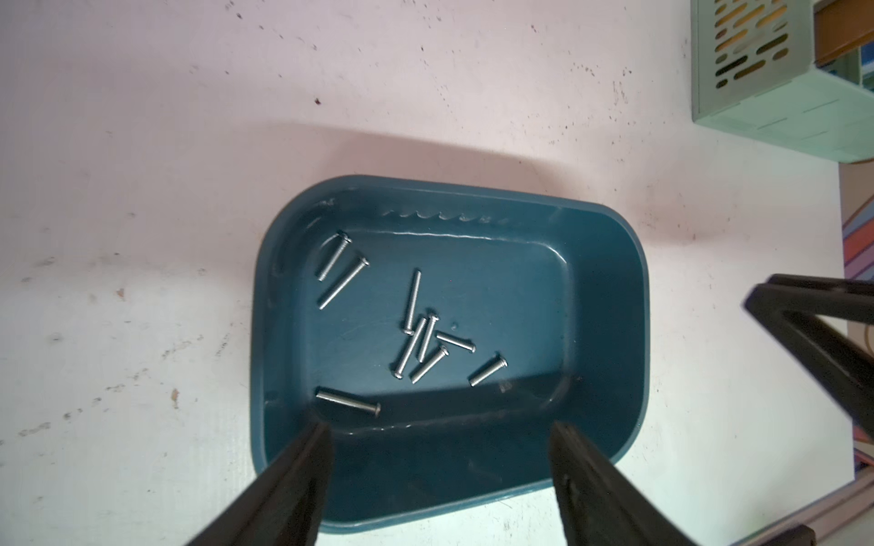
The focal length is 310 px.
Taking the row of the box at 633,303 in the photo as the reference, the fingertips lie below it.
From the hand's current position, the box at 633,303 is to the right.
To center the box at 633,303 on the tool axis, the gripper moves 14 cm to the right and 3 cm down.
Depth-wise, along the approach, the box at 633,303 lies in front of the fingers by 12 cm.
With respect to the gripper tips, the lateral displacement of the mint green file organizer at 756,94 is 30 cm to the right.
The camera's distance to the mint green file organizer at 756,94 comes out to 28 cm.
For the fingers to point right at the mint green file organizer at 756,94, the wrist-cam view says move up.
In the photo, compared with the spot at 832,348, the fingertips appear lower.
